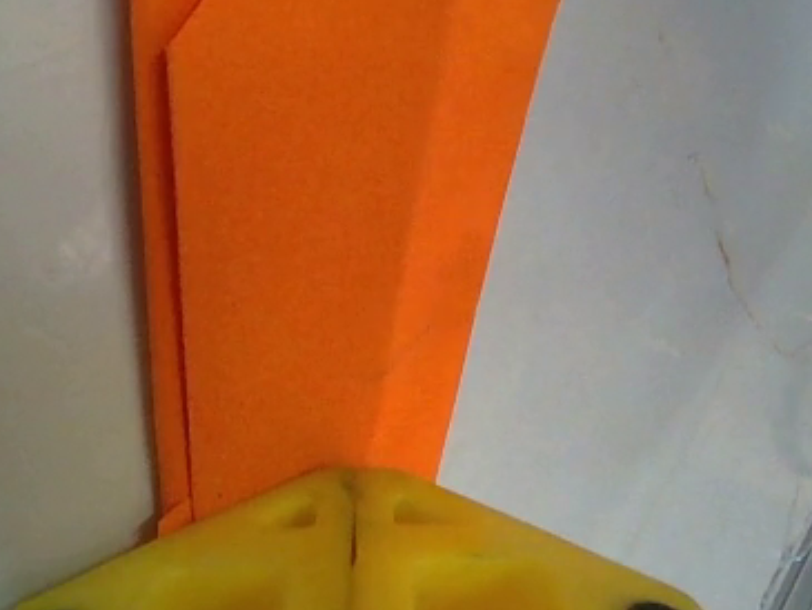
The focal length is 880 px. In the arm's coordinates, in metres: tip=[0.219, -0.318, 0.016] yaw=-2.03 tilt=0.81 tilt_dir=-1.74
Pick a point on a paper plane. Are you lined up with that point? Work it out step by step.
Paper plane: at (339, 103)
Where the gripper would land if it went straight down: (337, 506)
Offset right in the image ≈ -0.005 m
Offset up in the image ≈ 0.046 m
Image right, in the arm's axes = (cos(yaw), sin(yaw)) = (cos(-2.03), sin(-2.03)) = (-0.443, -0.896)
Image up, in the arm's axes = (-sin(yaw), cos(yaw)) = (0.896, -0.443)
Move = offset right × image right + offset up × image up = -0.005 × (-0.443, -0.896) + 0.046 × (0.896, -0.443) = (0.043, -0.016) m
New position = tip + move = (0.219, -0.318) + (0.043, -0.016) = (0.262, -0.334) m
Distance to move = √(0.043² + (-0.016)²) = 0.046 m
Lined up (within 0.02 m)? 0.046 ≥ 0.02, so no
